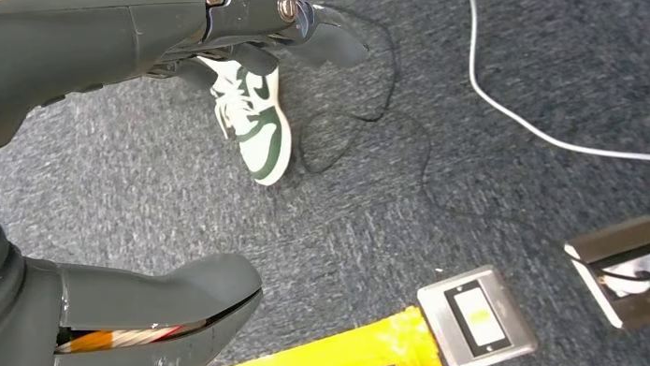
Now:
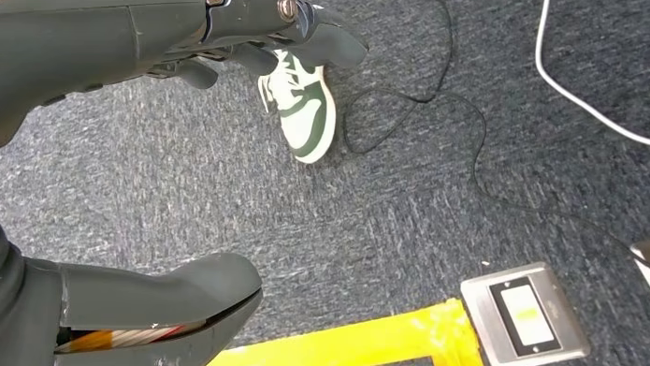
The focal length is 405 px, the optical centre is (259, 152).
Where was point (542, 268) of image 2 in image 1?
[490, 270]
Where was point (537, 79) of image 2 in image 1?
[473, 94]
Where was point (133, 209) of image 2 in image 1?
[98, 241]
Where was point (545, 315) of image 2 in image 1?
[496, 315]
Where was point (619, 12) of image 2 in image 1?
[538, 32]
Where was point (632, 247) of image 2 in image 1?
[566, 244]
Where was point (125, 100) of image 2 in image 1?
[88, 133]
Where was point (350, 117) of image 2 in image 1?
[306, 139]
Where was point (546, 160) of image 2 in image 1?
[486, 169]
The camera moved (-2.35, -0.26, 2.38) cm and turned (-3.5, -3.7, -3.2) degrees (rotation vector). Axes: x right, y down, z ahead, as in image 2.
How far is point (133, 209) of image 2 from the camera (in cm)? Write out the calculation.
Match in image 1: (98, 241)
Lens distortion: small
Corrected for the turn = (98, 241) rotated by (3.5, 3.7, 3.2) degrees = (125, 206)
Parallax in x = 125 − 133 = -8 px, too small to triangulate
Depth by eye ≈ 79.5 cm
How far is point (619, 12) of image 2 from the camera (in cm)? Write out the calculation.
Match in image 1: (538, 32)
Lens distortion: small
Corrected for the turn = (538, 32) rotated by (3.5, 3.7, 3.2) degrees = (592, 16)
Parallax in x = 592 − 619 = -27 px
Pixels from centre = 592 − 259 = 333 px
Depth = (focal length × move right − pixels from centre × move ahead) / parallax = (405 × (-2.35) − 333 × 2.38) / (-27) = (-951.75 − 792.54) / (-27) = -1744.29 / (-27) = 64.6 cm
